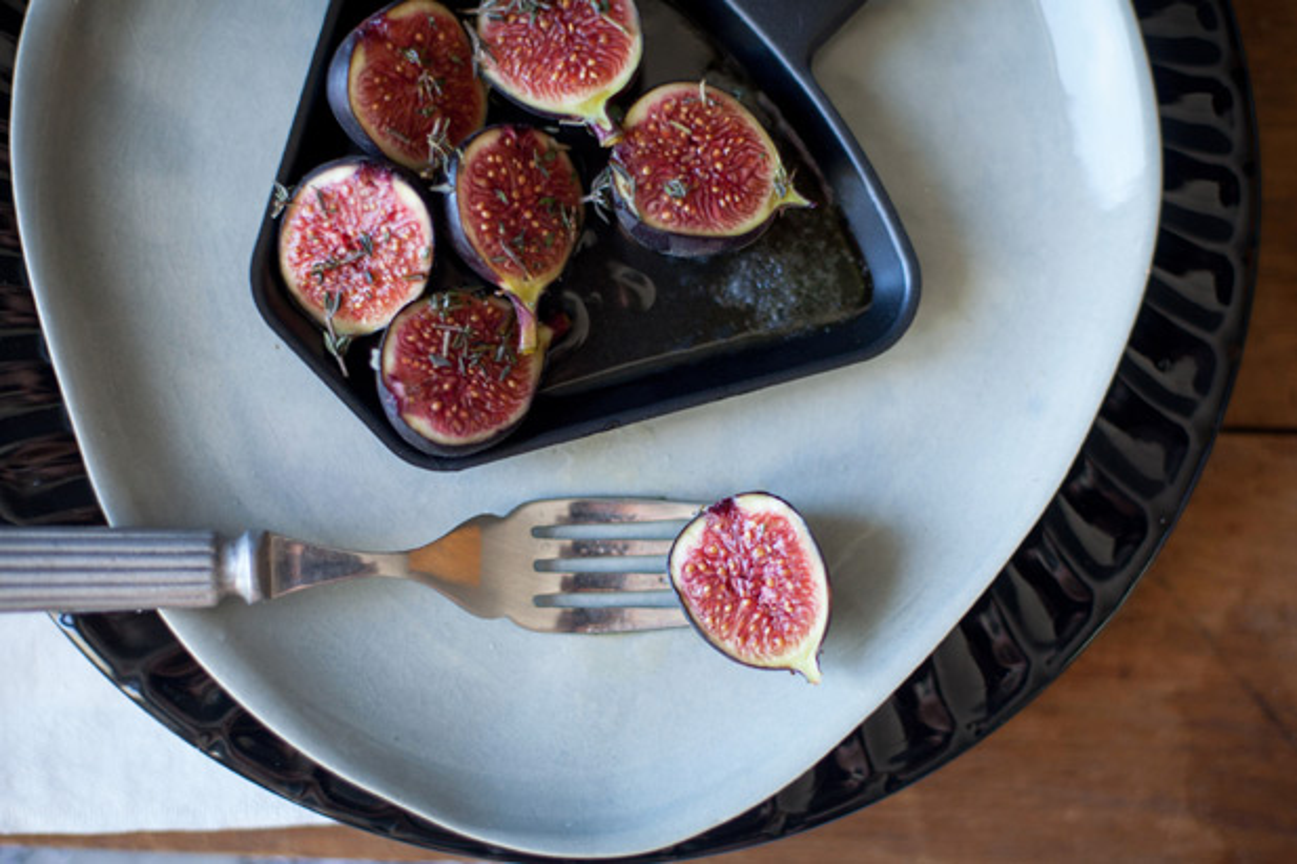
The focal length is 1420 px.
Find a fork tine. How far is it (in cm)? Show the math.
Pixel: (606, 511)
Opposite edges: (511, 513), (701, 507)
Apparent size = sqrt((701 - 511)^2 + (513 - 507)^2) = 190 px
Physical size: about 3.8 cm
Depth = focal length * physical size / apparent size = 1420 * 3.8 / 190 = 28.4 cm
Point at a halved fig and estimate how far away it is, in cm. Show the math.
Pixel: (516, 213)
Opposite edges: (503, 127), (530, 350)
Apparent size = sqrt((530 - 503)^2 + (350 - 127)^2) = 225 px
Physical size: about 4.3 cm
Depth = focal length * physical size / apparent size = 1420 * 4.3 / 225 = 27.1 cm
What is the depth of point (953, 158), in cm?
29.0
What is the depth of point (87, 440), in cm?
28.1
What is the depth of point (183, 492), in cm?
28.7
